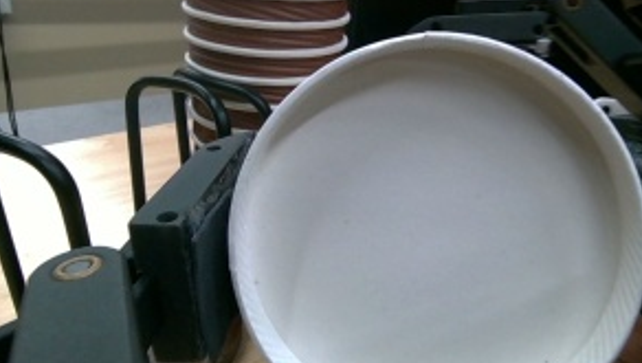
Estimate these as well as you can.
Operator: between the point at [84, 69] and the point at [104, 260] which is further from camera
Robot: point at [84, 69]
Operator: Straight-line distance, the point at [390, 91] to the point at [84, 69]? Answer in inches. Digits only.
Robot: 62.6
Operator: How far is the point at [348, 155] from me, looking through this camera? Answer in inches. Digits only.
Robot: 3.5
